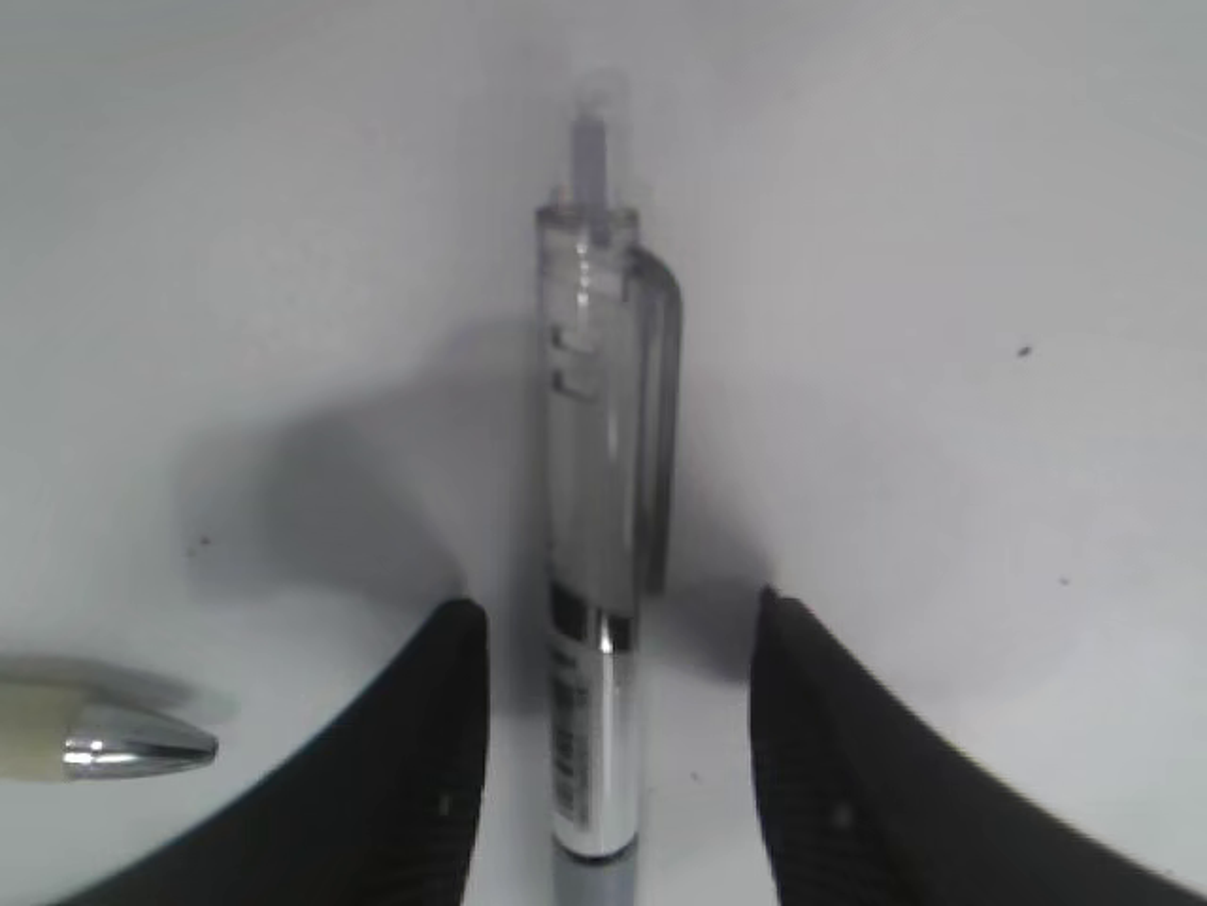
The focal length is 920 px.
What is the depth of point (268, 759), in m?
0.13
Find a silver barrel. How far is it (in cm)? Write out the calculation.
Pixel: (600, 567)
Opposite edges: (547, 500), (672, 500)
Size in pixels = 672 - 547 = 125 px
Physical size ≈ 1.5 cm
Depth = focal length × physical size / size in pixels = 920 × 1.5 / 125 = 11.0 cm
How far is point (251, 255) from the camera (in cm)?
10.0
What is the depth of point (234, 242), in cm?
9.9
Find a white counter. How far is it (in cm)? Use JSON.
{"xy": [943, 284], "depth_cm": 10.4}
